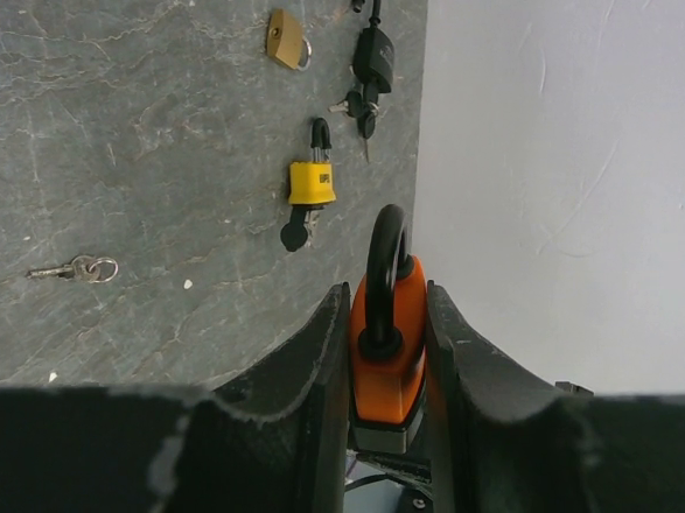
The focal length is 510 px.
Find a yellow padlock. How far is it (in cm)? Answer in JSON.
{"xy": [287, 46], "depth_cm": 38.9}
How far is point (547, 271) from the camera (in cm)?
76.0
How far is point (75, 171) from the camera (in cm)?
25.3
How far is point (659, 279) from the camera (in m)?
0.709
